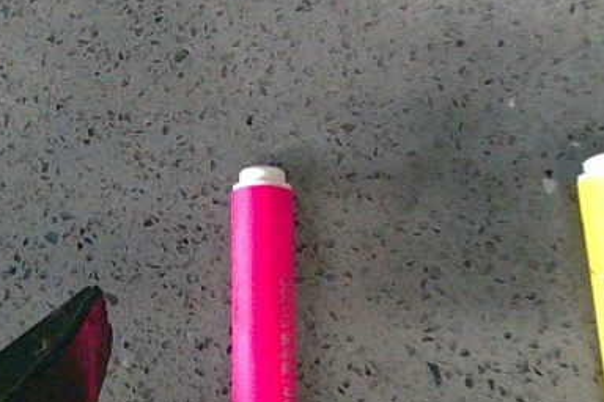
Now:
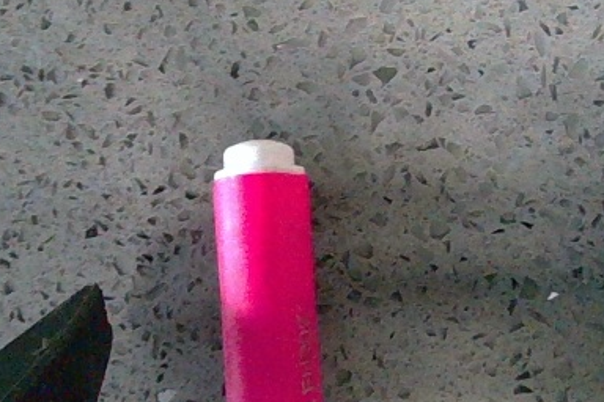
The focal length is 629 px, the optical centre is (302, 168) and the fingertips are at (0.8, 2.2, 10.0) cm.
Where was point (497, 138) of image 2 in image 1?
[420, 173]
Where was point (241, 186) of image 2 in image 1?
[250, 194]
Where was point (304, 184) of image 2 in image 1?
[291, 196]
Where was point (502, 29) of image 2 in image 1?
[426, 101]
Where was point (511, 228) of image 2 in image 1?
[426, 232]
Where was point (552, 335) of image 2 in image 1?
[449, 303]
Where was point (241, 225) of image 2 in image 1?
[248, 221]
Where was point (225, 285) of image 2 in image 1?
[236, 259]
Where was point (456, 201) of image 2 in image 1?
[391, 213]
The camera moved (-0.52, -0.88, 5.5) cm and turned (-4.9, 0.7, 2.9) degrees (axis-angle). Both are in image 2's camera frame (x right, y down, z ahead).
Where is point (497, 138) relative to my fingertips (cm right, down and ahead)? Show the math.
In image 1: (420, 173)
Lens distortion: small
Without the rotation = (420, 173) rotated by (4.9, -0.7, -2.9) degrees = (411, 113)
Parallax in x = 411 - 497 = -86 px
Pixels from centre = 411 - 302 = 109 px
Depth = (focal length * move right - pixels from centre * move ahead) / parallax = (629 * (-0.52) - 109 * 5.5) / (-86) = (-327.08 - 599.5) / (-86) = -926.58 / (-86) = 10.8 cm
Right of the camera = (x - centre x) * depth / focal length = (497 - 302) * 10.8 / 629 = 3.3 cm
Down from the camera = (y - centre y) * depth / focal length = (138 - 168) * 10.8 / 629 = -0.5 cm
From the fingertips = (right, down, depth) - fingertips = (3.3, -0.5, 10.8) - (0.8, 2.2, 10.0) = (2.5, -2.7, 0.8) cm
Between the fingers? no
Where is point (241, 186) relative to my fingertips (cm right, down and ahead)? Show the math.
In image 1: (250, 194)
Lens distortion: small
Without the rotation = (250, 194) rotated by (4.9, -0.7, -2.9) degrees = (242, 143)
Parallax in y = 143 - 186 = -43 px
Pixels from centre = 143 - 168 = -25 px
Depth = (focal length * move down - pixels from centre * move ahead) / parallax = (629 * (-0.88) - (-25) * 5.5) / (-43) = (-553.52 - (-137.5)) / (-43) = -416.02 / (-43) = 9.7 cm
Right of the camera = (x - centre x) * depth / focal length = (241 - 302) * 9.7 / 629 = -0.9 cm
Down from the camera = (y - centre y) * depth / focal length = (186 - 168) * 9.7 / 629 = 0.3 cm
From the fingertips = (right, down, depth) - fingertips = (-0.9, 0.3, 9.7) - (0.8, 2.2, 10.0) = (-1.7, -1.9, -0.3) cm
Between the fingers? no
